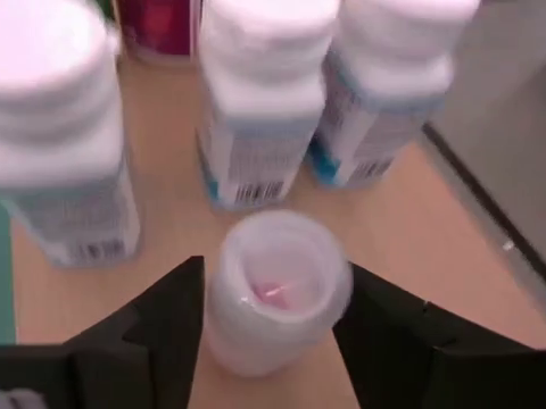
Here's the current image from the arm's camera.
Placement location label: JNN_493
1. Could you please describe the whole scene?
A dark gripper reaches in from the bottom of the view, with a whitish cylindrical object that has a pink patch on top between its fingers. Behind it, white bottles with blue and white labels stand on a tan surface, and part of a dark red object is visible at the top. A grey area lies beyond the surface on the right.
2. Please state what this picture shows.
The picture shows a dark two-fingered gripper around a small, pale cylindrical object, with several white labelled bottles standing behind it on a tan surface.
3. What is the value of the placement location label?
JNN_493
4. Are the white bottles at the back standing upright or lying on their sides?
The white bottles are standing upright.
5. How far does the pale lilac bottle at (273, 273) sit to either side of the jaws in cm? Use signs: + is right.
0.1
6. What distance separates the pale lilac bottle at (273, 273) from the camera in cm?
9.3
